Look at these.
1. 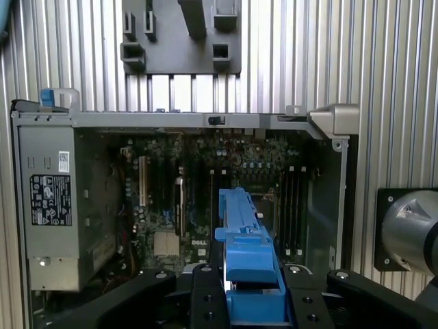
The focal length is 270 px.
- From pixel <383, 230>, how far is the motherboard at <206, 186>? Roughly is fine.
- distance from pixel <383, 230> to the motherboard at <206, 186> is roughly 0.35 m
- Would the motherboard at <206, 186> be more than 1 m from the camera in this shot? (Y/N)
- N
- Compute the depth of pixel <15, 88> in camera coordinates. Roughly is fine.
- The camera is separated from pixel <15, 88> by 0.48 m.
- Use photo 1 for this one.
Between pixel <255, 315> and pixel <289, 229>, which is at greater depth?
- As for pixel <255, 315> and pixel <289, 229>, the farther away is pixel <289, 229>.
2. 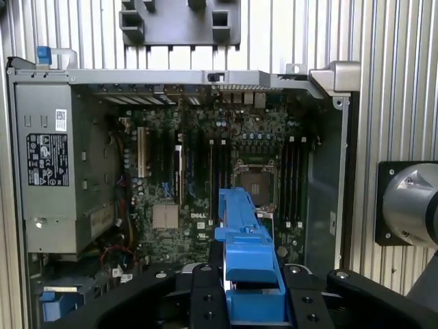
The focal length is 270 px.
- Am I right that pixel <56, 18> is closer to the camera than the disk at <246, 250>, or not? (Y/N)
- N
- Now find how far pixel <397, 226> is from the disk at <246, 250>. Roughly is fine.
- The segment joining the disk at <246, 250> and pixel <397, 226> has a length of 0.49 m.
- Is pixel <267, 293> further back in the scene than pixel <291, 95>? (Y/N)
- N
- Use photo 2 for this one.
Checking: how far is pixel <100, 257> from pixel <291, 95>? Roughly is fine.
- Pixel <100, 257> and pixel <291, 95> sit about 0.41 m from each other.
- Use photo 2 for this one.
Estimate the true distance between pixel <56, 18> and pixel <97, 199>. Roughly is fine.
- As the crow flies, pixel <56, 18> to pixel <97, 199> is 0.33 m.
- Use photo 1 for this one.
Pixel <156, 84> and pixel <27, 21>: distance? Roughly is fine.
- Pixel <156, 84> and pixel <27, 21> are 0.25 m apart.
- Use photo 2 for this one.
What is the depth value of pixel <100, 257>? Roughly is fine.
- The distance from the camera to pixel <100, 257> is 0.44 m.
